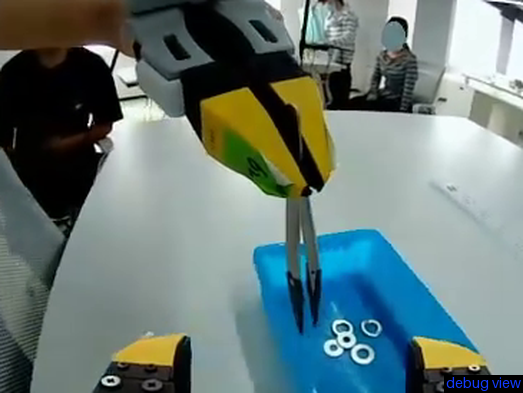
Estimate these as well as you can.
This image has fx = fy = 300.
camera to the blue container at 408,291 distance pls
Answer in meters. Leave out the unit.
0.22
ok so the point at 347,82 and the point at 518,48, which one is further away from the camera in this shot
point at 518,48
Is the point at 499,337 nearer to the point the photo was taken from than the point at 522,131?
yes
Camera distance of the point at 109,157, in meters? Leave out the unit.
0.55
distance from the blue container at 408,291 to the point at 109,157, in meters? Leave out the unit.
0.56
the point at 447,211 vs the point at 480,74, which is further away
point at 480,74
